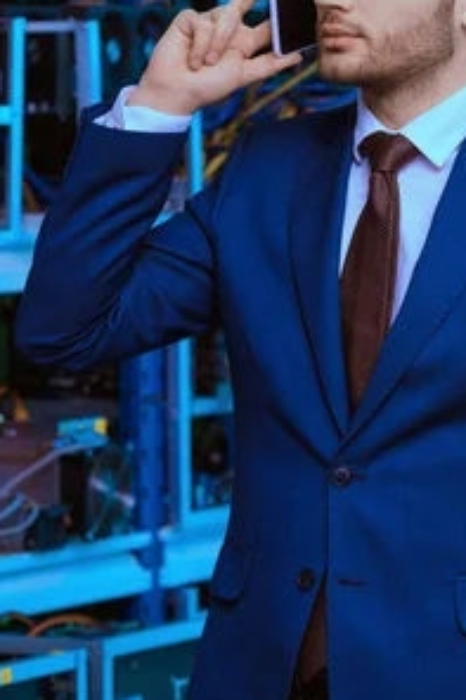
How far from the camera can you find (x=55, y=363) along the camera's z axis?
2.68m

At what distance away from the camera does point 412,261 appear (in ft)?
8.28

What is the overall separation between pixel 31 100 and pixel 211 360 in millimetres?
619

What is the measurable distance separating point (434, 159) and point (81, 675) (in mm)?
1798

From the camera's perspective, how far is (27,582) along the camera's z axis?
169 inches

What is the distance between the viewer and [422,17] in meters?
2.49

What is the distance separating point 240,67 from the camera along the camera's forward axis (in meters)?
2.69

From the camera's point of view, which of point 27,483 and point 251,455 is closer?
point 251,455

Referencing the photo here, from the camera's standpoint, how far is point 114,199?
258 cm

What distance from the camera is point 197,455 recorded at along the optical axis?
4.66m

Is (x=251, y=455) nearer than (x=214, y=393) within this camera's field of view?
Yes

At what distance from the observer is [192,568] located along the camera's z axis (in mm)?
4541

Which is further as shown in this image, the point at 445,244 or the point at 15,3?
the point at 15,3

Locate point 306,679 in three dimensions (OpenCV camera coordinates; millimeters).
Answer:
(69, 309, 2483)

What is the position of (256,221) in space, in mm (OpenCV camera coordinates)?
(24, -129, 2640)

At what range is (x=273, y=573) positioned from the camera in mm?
2504

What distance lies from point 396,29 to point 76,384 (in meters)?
2.21

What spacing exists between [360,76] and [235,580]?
501mm

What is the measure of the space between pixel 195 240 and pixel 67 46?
162 centimetres

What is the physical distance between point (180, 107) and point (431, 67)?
261mm

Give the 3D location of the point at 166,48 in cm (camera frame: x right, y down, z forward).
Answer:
(-7, -30, 265)
